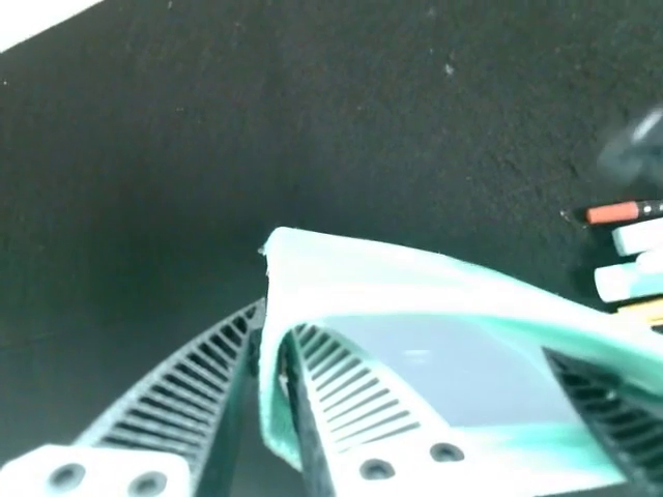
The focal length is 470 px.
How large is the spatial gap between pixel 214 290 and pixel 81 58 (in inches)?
9.40

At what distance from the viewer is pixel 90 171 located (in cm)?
39.6

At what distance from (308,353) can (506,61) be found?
0.26 metres

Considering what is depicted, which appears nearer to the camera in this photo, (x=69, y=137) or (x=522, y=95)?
(x=522, y=95)

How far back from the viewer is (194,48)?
1.218 ft

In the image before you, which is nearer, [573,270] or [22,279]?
[573,270]

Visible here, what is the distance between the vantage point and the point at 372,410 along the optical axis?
0.09 metres

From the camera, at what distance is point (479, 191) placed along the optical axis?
297 mm

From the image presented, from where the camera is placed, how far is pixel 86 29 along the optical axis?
40.3cm

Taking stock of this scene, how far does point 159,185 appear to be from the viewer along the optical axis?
37.5cm

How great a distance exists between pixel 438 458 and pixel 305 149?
0.935ft

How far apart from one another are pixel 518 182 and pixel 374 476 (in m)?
0.25

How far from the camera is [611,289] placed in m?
0.26

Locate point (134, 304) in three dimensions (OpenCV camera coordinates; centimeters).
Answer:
(-14.6, 4.9, 37.1)

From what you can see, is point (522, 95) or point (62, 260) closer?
point (522, 95)

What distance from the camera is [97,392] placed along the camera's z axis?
14.74 inches

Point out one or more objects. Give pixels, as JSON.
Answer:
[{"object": "mint-green pouch", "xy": [445, 343]}]

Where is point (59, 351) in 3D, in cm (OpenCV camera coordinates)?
(-21.5, 9.0, 39.0)
